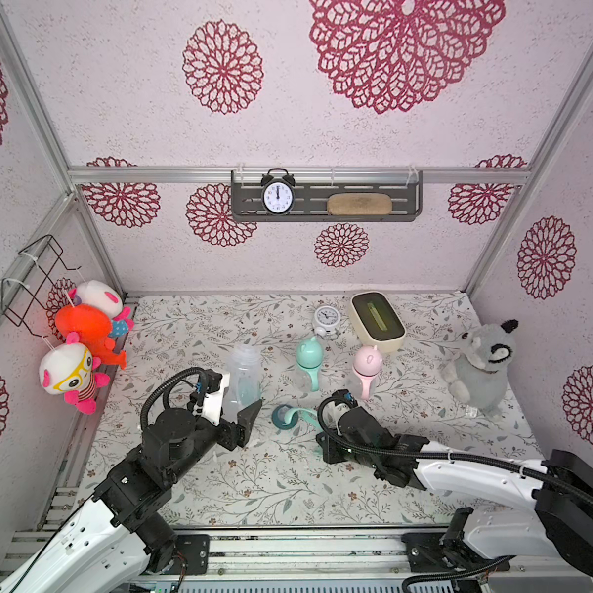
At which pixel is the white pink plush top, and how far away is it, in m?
(91, 293), 0.954 m
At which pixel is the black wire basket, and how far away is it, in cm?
(17, 299), 73.7 cm
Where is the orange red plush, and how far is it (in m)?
(88, 321), 0.905 m
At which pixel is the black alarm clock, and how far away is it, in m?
(278, 196), 0.916 m
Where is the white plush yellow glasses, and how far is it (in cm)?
(68, 368), 81.2 cm
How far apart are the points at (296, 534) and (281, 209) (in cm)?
75.4
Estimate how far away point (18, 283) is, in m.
0.746
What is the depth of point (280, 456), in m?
0.891
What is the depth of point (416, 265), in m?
1.211
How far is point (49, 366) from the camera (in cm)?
80.9
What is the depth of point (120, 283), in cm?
124.8
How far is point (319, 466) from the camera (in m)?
0.877
